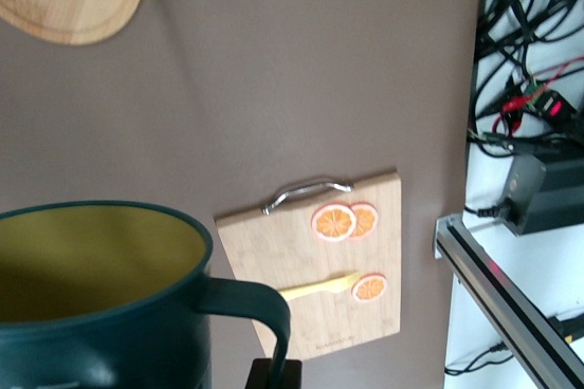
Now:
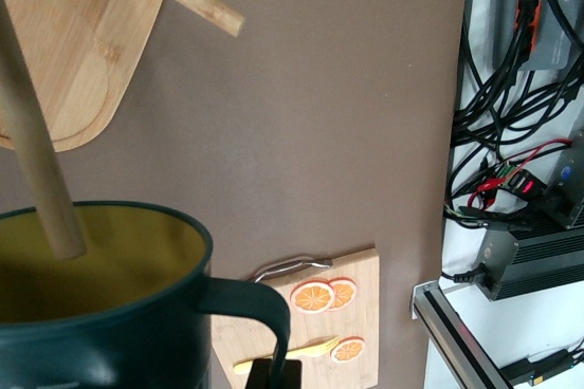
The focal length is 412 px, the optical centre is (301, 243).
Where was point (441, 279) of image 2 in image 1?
[465, 214]
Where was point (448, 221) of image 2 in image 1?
[471, 146]
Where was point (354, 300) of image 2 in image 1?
[376, 230]
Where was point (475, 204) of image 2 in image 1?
[500, 129]
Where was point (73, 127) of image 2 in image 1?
[99, 16]
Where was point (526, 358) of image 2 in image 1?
[554, 317]
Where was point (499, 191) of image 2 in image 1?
[526, 115]
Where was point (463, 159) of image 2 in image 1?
[488, 75]
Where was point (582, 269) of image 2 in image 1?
out of view
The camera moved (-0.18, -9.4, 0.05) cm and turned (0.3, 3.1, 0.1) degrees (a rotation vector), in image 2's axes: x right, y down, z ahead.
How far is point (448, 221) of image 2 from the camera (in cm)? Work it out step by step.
In image 1: (471, 146)
Lens distortion: small
With the camera's turn undone = (471, 146) rotated by (-0.3, -3.1, -0.1) degrees = (445, 150)
Parallax in y = 150 - 221 = -71 px
Pixels from centre = 150 - 243 = -93 px
Depth = (focal length × move down - pixels from centre × move ahead) / parallax = (412 × (-9.4) - (-93) × 0.05) / (-71) = (-3872.8 - (-4.65)) / (-71) = -3868.15 / (-71) = 54.5 cm
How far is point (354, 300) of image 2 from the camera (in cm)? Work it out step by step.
In image 1: (376, 230)
Lens distortion: small
With the camera's turn undone = (376, 230) rotated by (-0.3, -3.1, -0.1) degrees = (353, 232)
Parallax in y = 232 - 300 = -68 px
Pixels from centre = 232 - 243 = -11 px
Depth = (focal length × move down - pixels from centre × move ahead) / parallax = (412 × (-9.4) - (-11) × 0.05) / (-68) = (-3872.8 - (-0.55)) / (-68) = -3872.25 / (-68) = 56.9 cm
